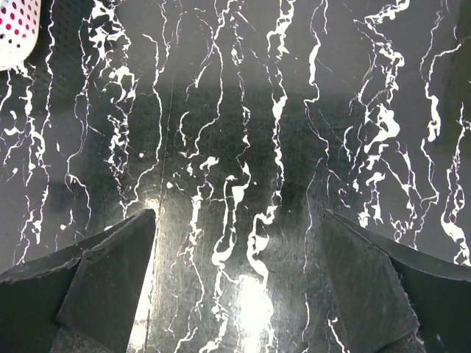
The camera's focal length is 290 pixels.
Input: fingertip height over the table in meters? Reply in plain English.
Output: I'd estimate 0.181 metres.
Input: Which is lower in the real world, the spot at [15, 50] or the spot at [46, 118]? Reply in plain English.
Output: It's the spot at [46, 118].
